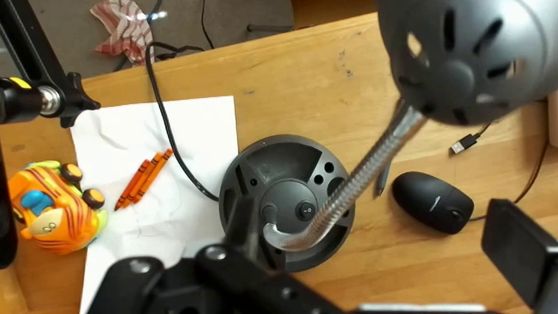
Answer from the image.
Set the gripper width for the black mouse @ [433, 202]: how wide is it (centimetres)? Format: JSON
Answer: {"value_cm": 6.0}
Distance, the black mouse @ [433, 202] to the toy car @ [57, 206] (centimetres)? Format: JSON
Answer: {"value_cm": 45.8}
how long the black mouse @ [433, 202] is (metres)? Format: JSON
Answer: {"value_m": 0.106}
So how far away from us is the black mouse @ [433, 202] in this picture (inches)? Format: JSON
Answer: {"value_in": 20.7}
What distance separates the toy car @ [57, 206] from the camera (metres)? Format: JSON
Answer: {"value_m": 0.510}
